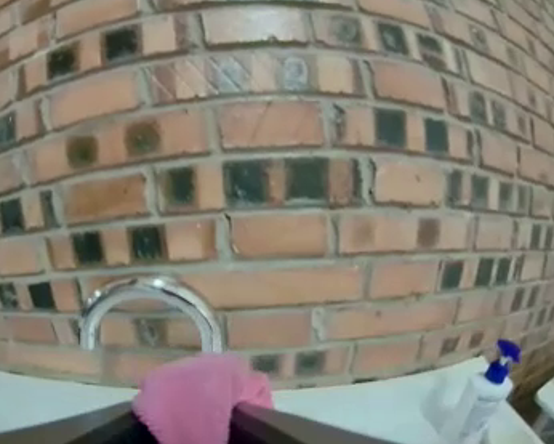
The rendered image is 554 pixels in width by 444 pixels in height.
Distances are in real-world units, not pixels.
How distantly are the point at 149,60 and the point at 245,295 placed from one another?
0.296 metres

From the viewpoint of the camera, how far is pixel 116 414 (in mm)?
54

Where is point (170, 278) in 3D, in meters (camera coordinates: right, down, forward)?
(-0.124, 0.065, 0.261)

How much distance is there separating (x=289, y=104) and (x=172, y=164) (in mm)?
142

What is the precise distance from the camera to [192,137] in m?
0.250

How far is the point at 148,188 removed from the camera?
0.801 ft

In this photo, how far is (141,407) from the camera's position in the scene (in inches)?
2.34

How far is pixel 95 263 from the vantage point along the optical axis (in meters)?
0.235

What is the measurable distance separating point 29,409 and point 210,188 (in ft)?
1.551

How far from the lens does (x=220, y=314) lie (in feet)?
0.925

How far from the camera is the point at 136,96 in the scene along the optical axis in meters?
0.230

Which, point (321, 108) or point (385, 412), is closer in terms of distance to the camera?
point (321, 108)

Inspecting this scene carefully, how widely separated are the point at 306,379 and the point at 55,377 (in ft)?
1.398

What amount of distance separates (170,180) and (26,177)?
196 mm

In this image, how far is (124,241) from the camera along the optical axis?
0.243 metres

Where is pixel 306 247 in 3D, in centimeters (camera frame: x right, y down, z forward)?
(3.5, 2.9, 29.5)

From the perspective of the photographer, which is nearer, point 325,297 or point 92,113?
point 92,113

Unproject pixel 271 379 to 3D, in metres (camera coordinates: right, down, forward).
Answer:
(0.005, 0.225, 0.313)

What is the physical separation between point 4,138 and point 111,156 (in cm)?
17.0

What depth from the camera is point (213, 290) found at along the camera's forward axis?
0.904 ft

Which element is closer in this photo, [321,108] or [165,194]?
[165,194]
